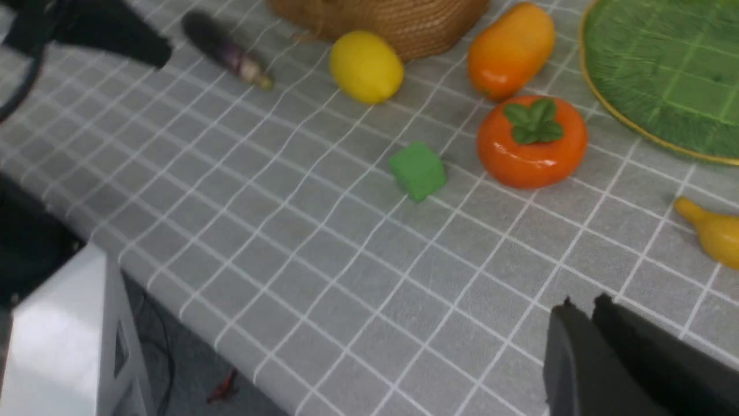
<question>depth of the persimmon at (532, 133)
In centimeters, please. Just the number.</question>
<answer>41.9</answer>
<question>Quick check: the persimmon at (532, 133) wider than 20 cm?</question>
<answer>No</answer>
<question>More than 3 cm wide: is that true of the lemon?</question>
<answer>Yes</answer>
<question>Between the lemon at (365, 62) and the persimmon at (532, 133), how far is it (centimeters)? Just the number.</question>
<answer>18.0</answer>
